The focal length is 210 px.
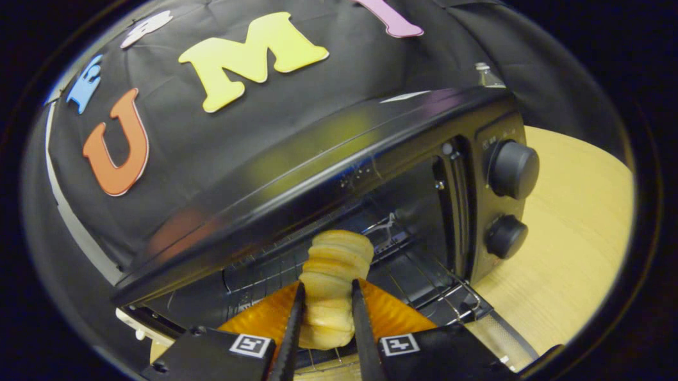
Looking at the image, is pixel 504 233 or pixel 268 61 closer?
pixel 504 233

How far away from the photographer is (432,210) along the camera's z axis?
11.4cm

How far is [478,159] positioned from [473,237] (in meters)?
0.057

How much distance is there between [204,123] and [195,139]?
0.049m

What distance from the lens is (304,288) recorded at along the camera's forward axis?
0.116m

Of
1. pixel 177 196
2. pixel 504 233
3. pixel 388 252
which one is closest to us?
pixel 504 233

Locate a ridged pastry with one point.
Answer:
[333,282]

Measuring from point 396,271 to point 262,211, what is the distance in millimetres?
146

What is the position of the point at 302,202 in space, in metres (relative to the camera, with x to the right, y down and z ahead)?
(-0.013, 0.005, 0.072)

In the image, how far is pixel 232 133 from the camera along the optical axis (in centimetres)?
41.1

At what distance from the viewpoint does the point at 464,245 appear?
0.347 ft

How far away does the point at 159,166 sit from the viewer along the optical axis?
36.2cm

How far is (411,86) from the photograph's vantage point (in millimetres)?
492

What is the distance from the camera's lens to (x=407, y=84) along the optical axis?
0.488 m

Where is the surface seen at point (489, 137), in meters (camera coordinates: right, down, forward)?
(0.067, -0.028, 0.070)

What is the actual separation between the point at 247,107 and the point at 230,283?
417 millimetres

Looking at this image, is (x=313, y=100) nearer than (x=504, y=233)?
No

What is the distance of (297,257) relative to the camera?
22.9 centimetres
